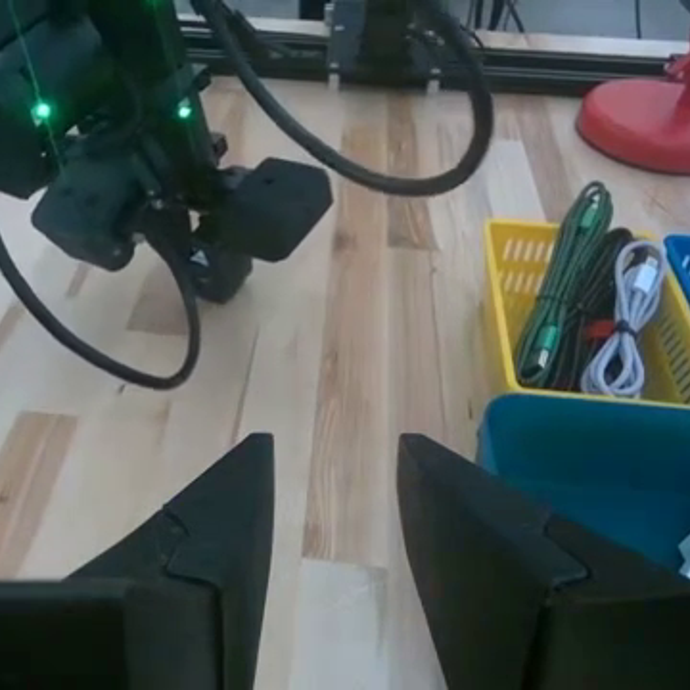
viewer distance to the yellow basket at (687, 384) - 34.1cm
L/R offset from the jaws to the yellow basket - Right 21.4cm
